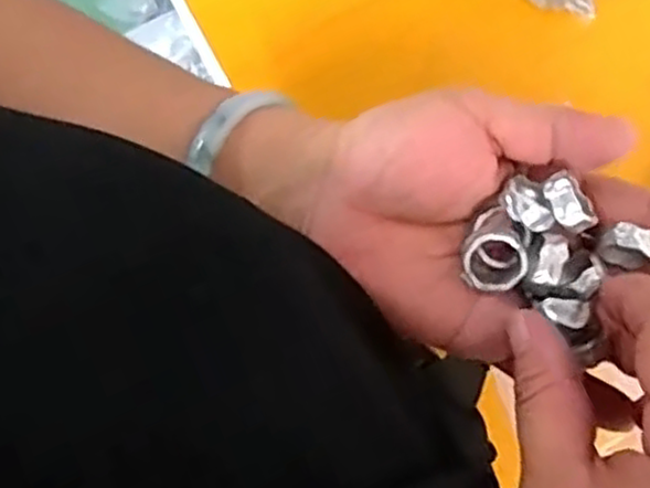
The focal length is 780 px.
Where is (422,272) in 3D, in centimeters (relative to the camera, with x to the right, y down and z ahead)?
(3.2, 0.8, 25.2)

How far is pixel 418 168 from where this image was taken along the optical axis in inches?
9.66

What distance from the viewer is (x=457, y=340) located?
25.4 cm

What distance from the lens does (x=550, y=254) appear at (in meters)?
0.242

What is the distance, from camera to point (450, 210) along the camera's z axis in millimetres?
253

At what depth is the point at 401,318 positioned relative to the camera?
25.7 cm

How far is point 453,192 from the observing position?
24.8cm

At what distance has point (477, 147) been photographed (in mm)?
246

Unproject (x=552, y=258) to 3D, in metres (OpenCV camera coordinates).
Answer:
(0.071, 0.004, 0.242)

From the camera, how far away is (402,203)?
0.821 feet

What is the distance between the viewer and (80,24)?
0.298m

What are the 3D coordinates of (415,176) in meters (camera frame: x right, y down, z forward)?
(0.029, -0.022, 0.246)
